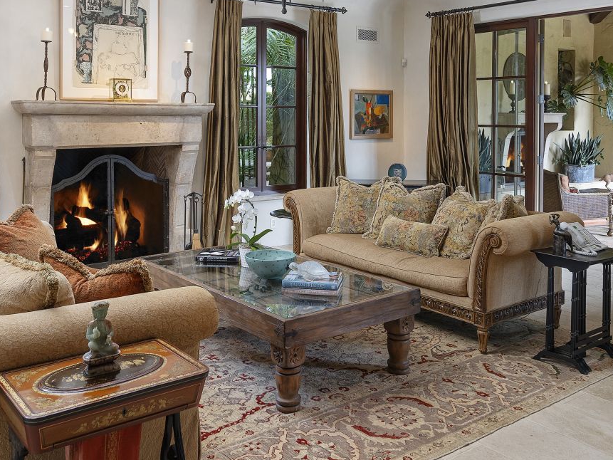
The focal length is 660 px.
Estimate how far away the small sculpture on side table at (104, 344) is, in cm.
189.8
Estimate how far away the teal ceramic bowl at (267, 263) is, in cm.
365.6
